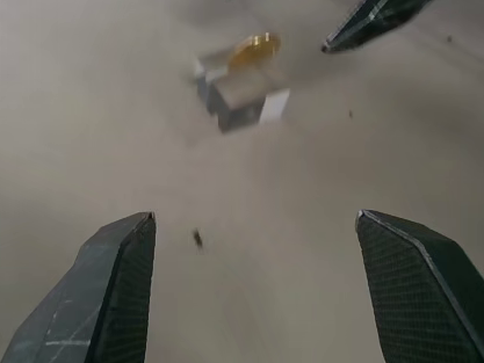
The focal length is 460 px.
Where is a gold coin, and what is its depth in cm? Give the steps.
Location: (259, 48)
Endpoints: (230, 57), (280, 41)
Apparent size = sqrt((280 - 230)**2 + (57 - 41)**2) = 52 px
Actual size ~ 2.4 cm
Depth = focal length * actual size / apparent size = 460 * 2.4 / 52 = 21.2 cm
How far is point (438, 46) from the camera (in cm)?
25.5
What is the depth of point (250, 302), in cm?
16.0
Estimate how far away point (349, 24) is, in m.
0.199
